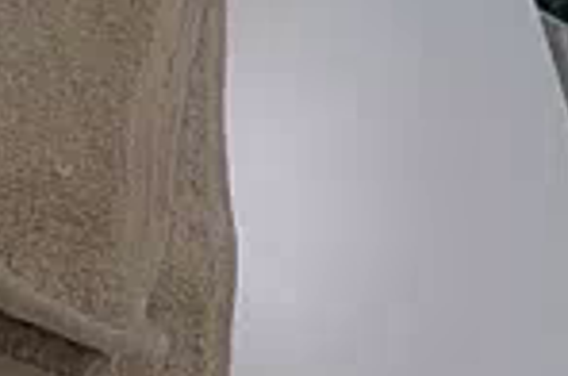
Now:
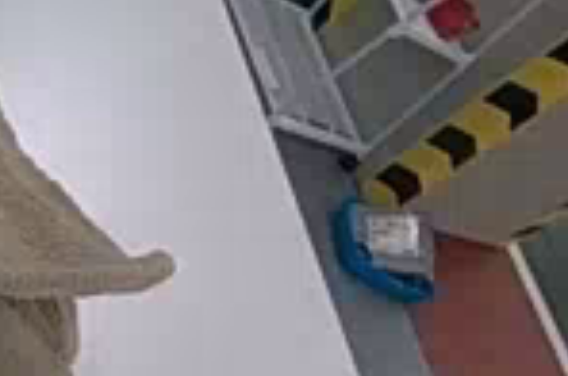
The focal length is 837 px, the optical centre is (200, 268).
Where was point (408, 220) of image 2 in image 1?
out of view
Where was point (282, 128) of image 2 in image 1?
hidden
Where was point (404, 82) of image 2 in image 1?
out of view
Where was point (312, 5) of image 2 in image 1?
out of view
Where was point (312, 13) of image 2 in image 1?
out of view
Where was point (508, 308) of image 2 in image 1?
out of view
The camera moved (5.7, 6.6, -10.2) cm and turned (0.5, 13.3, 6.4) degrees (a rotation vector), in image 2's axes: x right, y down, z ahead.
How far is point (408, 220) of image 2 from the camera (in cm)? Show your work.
In image 1: out of view, so can't triangulate
Depth by eye: about 225.3 cm
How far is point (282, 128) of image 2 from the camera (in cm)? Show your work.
In image 1: hidden, so can't triangulate
Depth by eye: about 223.5 cm
